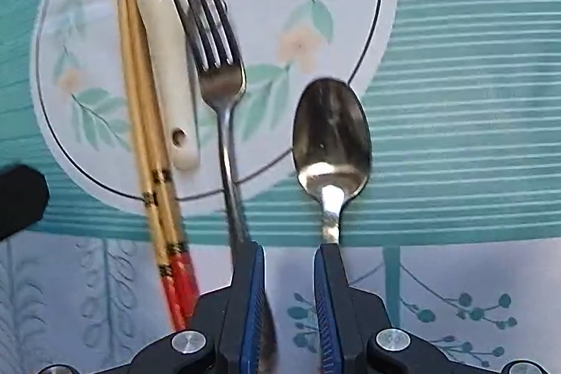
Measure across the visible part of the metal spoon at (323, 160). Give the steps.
Real size: about 2.8 cm
Edge pixels: (293, 160), (371, 160)
Size in pixels = 371 - 293 = 78 px
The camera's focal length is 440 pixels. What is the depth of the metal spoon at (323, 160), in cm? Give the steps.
Distance = focal length * real size / size in pixels = 440 * 2.8 / 78 = 15.8 cm
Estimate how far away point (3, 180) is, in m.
0.102
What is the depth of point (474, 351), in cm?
13.7
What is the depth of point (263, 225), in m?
0.167
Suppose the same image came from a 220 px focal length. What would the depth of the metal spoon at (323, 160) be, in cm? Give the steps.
Distance = focal length * real size / size in pixels = 220 * 2.8 / 78 = 7.9 cm
